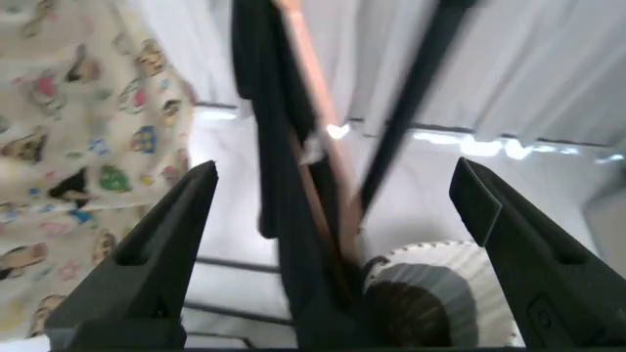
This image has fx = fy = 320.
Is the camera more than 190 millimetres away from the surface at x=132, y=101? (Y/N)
Y.
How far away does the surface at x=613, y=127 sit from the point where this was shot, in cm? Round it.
131 centimetres.
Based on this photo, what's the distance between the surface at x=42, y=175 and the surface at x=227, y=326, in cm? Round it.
85 centimetres.
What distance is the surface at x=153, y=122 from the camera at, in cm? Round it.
51 centimetres.
